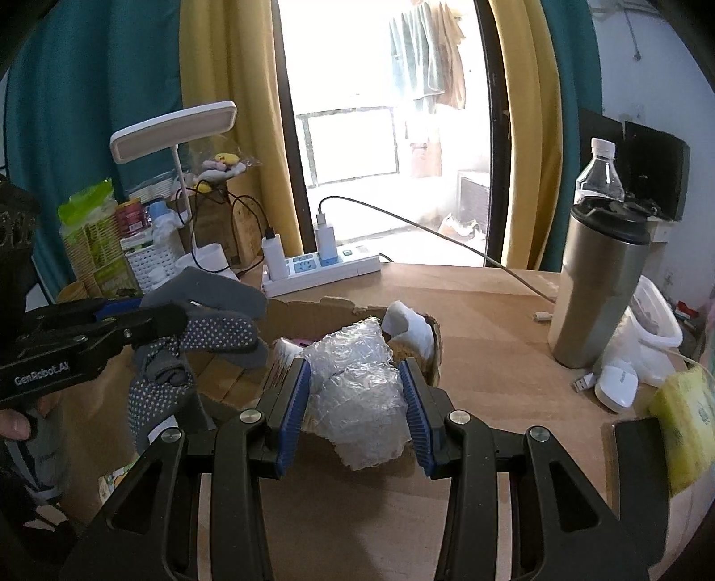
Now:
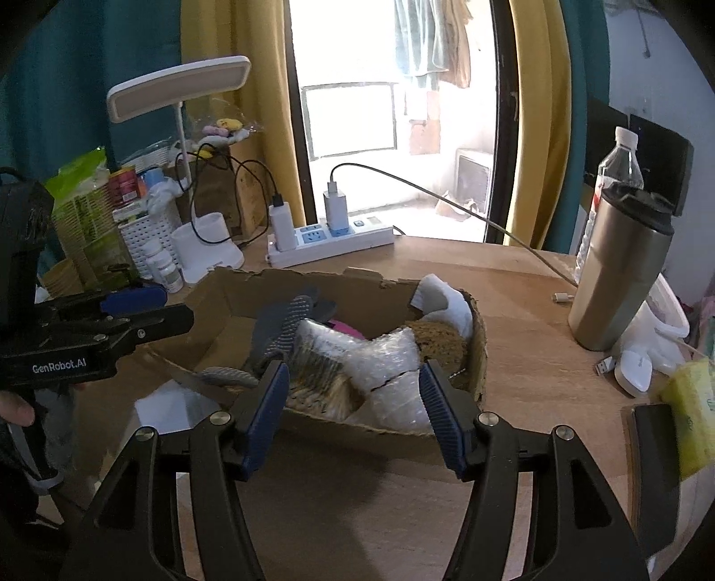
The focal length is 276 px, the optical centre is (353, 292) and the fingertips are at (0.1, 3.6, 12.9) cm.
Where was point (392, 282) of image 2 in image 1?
[362, 309]
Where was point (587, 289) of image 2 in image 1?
[563, 306]
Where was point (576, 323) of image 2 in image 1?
[554, 341]
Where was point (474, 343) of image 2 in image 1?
[434, 363]
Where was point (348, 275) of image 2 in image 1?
[324, 303]
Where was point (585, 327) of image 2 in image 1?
[562, 345]
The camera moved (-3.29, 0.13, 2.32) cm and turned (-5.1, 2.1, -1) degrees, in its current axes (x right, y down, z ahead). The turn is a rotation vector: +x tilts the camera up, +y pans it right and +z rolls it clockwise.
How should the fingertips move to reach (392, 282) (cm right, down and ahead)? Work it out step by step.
Match in image 1: (362, 309)
Lens distortion: small
With the camera's turn undone = (362, 309) rotated by (5.1, -2.1, 1) degrees = (352, 284)
Shift in x = 352 - 392 = -40 px
Pixels from centre = 352 - 353 = -1 px
Depth = (focal length · move right - pixels from centre · move ahead) / shift = (276 · (-3.29) - (-1) · 2.32) / (-40) = (-908.04 - (-2.32)) / (-40) = -905.72 / (-40) = 22.6 cm
Right of the camera = (x - centre x) · depth / focal length = (392 - 353) · 22.6 / 276 = 3.2 cm
Down from the camera = (y - centre y) · depth / focal length = (282 - 292) · 22.6 / 276 = -0.8 cm
From the fingertips = (right, down, depth) - fingertips = (3.2, -0.8, 22.6) - (0.1, 3.6, 12.9) = (3.1, -4.4, 9.7) cm
Would the fingertips close on that exact spot? no
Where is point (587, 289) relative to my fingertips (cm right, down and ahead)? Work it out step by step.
Match in image 1: (563, 306)
Lens distortion: too large to triangulate
Estimated depth ≈ 20.1 cm
Right of the camera ≈ 23.4 cm
Down from the camera ≈ -0.3 cm
From the fingertips = (right, down, depth) - fingertips = (23.4, -0.3, 20.1) - (0.1, 3.6, 12.9) = (23.3, -3.9, 7.2) cm
Would the fingertips close on that exact spot? no
